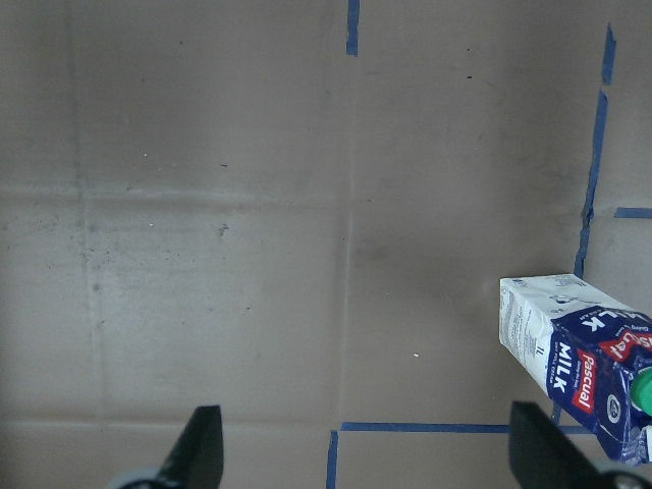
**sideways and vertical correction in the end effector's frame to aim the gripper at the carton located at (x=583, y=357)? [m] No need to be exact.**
right by 0.17 / down by 0.04

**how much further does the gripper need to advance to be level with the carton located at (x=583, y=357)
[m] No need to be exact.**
0.17

